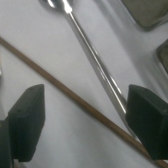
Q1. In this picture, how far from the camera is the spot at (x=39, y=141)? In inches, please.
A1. 5.2

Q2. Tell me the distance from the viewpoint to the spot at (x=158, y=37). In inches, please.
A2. 6.6

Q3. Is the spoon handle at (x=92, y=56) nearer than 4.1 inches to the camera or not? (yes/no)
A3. No.

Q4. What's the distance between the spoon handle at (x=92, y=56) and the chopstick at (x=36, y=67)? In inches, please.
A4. 2.1

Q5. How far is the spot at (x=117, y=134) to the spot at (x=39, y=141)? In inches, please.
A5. 2.6

